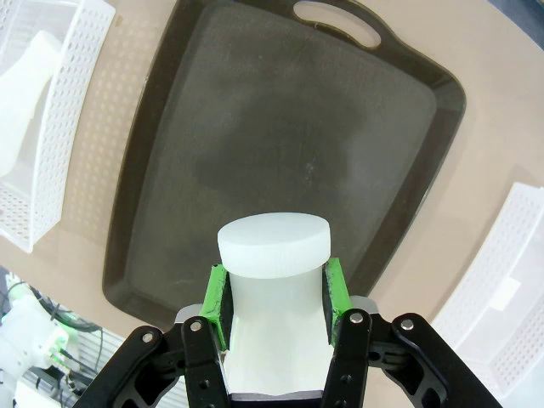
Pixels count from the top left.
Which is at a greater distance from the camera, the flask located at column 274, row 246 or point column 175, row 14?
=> point column 175, row 14
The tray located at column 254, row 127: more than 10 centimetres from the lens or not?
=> yes
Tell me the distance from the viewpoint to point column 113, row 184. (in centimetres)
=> 31.7 centimetres
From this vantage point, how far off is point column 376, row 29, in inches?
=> 9.0 inches
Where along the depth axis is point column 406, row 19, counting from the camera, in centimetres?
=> 24.5 centimetres
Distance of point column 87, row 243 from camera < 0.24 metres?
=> no
